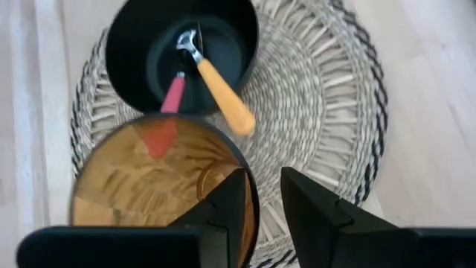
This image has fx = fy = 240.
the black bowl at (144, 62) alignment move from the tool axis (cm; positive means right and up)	[-12.5, 3.7]
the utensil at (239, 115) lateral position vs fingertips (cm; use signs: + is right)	-1.1
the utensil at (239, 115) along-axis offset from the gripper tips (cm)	8.3
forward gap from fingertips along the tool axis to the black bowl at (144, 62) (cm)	20.4
